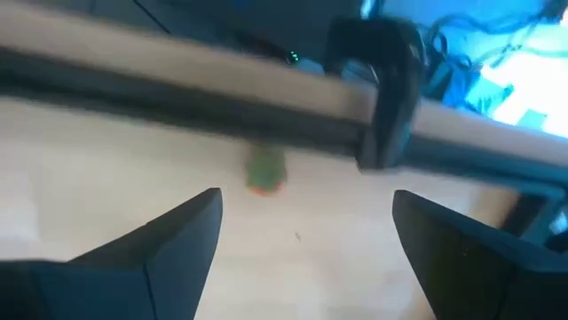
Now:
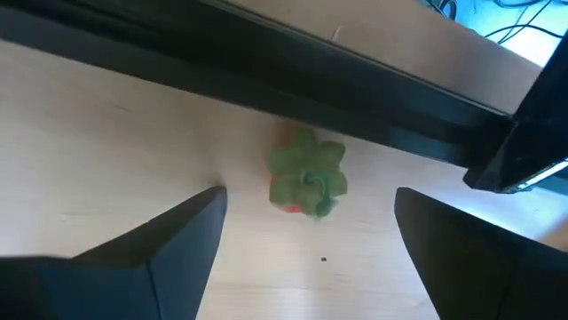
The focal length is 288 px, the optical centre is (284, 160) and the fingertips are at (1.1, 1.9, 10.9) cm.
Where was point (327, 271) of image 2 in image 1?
[303, 245]
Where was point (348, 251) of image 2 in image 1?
[313, 228]
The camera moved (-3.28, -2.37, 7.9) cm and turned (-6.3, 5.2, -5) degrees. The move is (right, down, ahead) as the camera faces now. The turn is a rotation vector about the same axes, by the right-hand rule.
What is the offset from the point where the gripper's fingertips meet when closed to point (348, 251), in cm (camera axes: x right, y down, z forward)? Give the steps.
Same point in image 1: (313, 228)
Lens distortion: small
With the camera's turn undone = (313, 228) rotated by (6.3, -5.2, 5) degrees = (282, 196)
Disparity in x = 282 - 348 = -66 px
Pixels from centre = 282 - 284 = -2 px
Depth = (focal length · move right - pixels from centre · move ahead) / disparity = (288 · (-3.28) - (-2) · 7.9) / (-66) = (-944.64 - (-15.8)) / (-66) = -928.84 / (-66) = 14.1 cm
Right of the camera = (x - centre x) · depth / focal length = (348 - 284) · 14.1 / 288 = 3.1 cm
Down from the camera = (y - centre y) · depth / focal length = (251 - 160) · 14.1 / 288 = 4.5 cm
From the fingertips = (right, down, depth) - fingertips = (3.1, 4.5, 14.1) - (1.1, 1.9, 10.9) = (2.0, 2.6, 3.2) cm
Is that point where the fingertips would close? no
